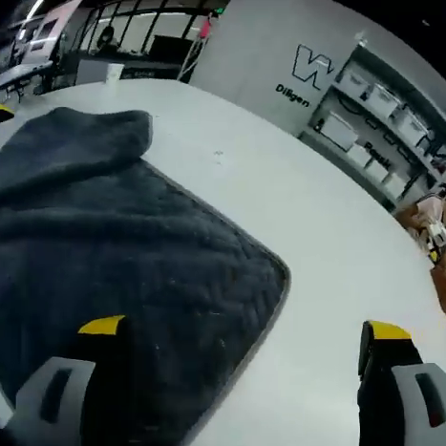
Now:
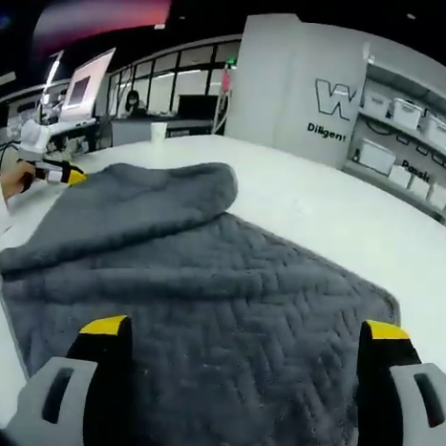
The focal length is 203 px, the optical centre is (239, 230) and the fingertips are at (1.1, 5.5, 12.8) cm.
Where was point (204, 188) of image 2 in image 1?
[123, 135]
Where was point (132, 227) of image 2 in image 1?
[54, 171]
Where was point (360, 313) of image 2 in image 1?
[241, 274]
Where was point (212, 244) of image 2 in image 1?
[115, 187]
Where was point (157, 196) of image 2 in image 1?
[81, 140]
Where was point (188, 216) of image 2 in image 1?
[101, 160]
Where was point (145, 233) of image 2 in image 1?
[64, 176]
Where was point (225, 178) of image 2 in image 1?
[142, 126]
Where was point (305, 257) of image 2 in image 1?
[199, 209]
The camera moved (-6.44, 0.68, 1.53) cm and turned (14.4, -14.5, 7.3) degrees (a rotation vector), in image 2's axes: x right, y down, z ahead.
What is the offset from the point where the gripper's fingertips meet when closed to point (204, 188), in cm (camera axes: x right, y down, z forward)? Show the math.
Same point in image 1: (123, 135)
Lens distortion: too large to triangulate
Estimated depth ≈ 28.2 cm
Right of the camera ≈ -4.9 cm
Down from the camera ≈ -6.0 cm
Offset = (right, down, depth) − fingertips = (-4.9, -6.0, 28.2) − (1.1, 5.5, 12.8) = (-6.0, -11.5, 15.4) cm
Between the fingers? no
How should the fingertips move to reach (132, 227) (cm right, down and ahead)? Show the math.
Same point in image 1: (54, 171)
Lens distortion: too large to triangulate
Estimated depth ≈ 22.0 cm
Right of the camera ≈ -12.8 cm
Down from the camera ≈ -0.3 cm
Offset = (right, down, depth) − fingertips = (-12.8, -0.3, 22.0) − (1.1, 5.5, 12.8) = (-13.9, -5.8, 9.2) cm
Between the fingers? no
